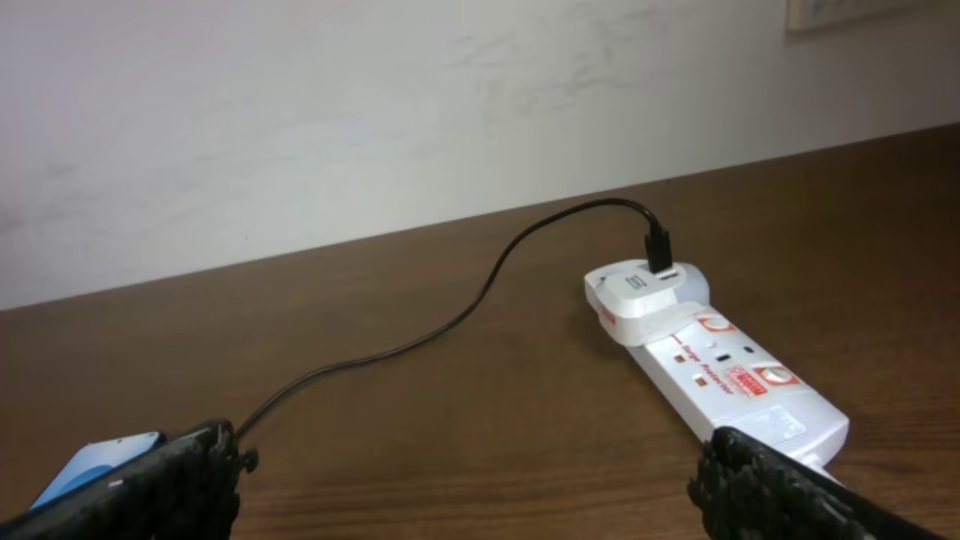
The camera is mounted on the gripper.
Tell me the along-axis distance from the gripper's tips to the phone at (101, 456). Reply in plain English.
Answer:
Counting only the direction the gripper points, the phone at (101, 456) is ahead of the jaw tips by 0.203m.
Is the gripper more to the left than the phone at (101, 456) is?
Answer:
no
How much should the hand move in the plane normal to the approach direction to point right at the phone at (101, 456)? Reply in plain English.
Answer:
The in-plane displacement from the gripper axis to the phone at (101, 456) amounts to 0.288m left and 0.213m down.
